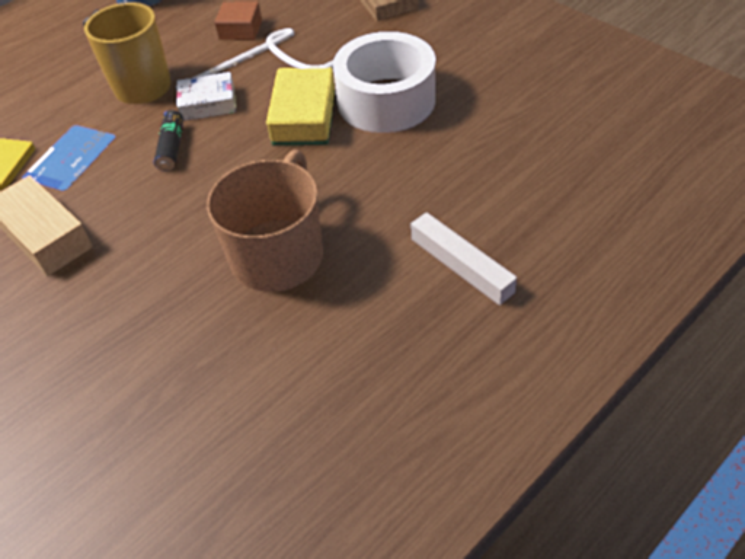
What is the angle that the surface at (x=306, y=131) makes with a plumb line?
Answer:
Approximately 1°
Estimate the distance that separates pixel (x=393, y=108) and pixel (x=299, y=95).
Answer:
Approximately 4 inches
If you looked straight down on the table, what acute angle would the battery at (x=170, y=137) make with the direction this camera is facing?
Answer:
Approximately 3°
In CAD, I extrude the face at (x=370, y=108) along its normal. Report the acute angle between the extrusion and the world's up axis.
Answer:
Approximately 90°
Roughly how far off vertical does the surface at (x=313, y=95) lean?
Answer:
Approximately 90°
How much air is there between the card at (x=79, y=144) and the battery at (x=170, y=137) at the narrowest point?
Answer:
Approximately 2 inches
